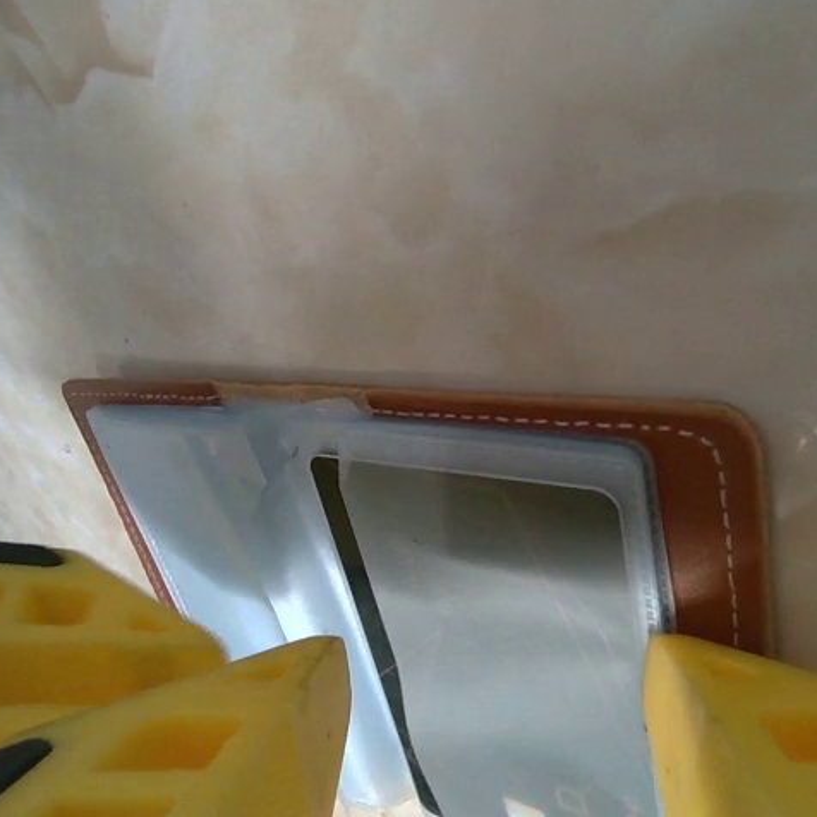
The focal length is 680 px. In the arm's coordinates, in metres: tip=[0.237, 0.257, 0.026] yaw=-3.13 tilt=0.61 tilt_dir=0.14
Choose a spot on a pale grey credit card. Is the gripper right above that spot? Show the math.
Pale grey credit card: at (495, 577)
Spot straight below the gripper: (547, 609)
Offset right in the picture ≈ -0.009 m
Offset up in the picture ≈ 0.002 m
Picture right, in the arm's axes = (cos(yaw), sin(yaw)) = (cos(-3.13), sin(-3.13)) = (-1.000, -0.012)
Picture up, in the arm's axes = (-sin(yaw), cos(yaw)) = (0.012, -1.000)
Move = offset right × picture right + offset up × picture up = -0.009 × (-1.000, -0.012) + 0.002 × (0.012, -1.000) = (0.009, -0.002) m
Goal = tip + move = (0.237, 0.257) + (0.009, -0.002) = (0.246, 0.255) m
Length of the move = √(0.009² + (-0.002)²) = 0.009 m
Lined up (within 0.02 m)? 0.009 < 0.02, so yes
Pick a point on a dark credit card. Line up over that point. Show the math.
Dark credit card: at (366, 611)
Spot straight below the gripper: (547, 609)
Offset right in the picture ≈ -0.038 m
Offset up in the picture ≈ -0.022 m
Picture right, in the arm's axes = (cos(yaw), sin(yaw)) = (cos(-3.13), sin(-3.13)) = (-1.000, -0.012)
Picture up, in the arm's axes = (-sin(yaw), cos(yaw)) = (0.012, -1.000)
Move = offset right × picture right + offset up × picture up = -0.038 × (-1.000, -0.012) + (-0.022) × (0.012, -1.000) = (0.038, 0.022) m
Goal = tip + move = (0.237, 0.257) + (0.038, 0.022) = (0.275, 0.279) m
Length of the move = √(0.038² + 0.022²) = 0.044 m
Lined up before the move (within 0.02 m)? 0.044 ≥ 0.02, so no
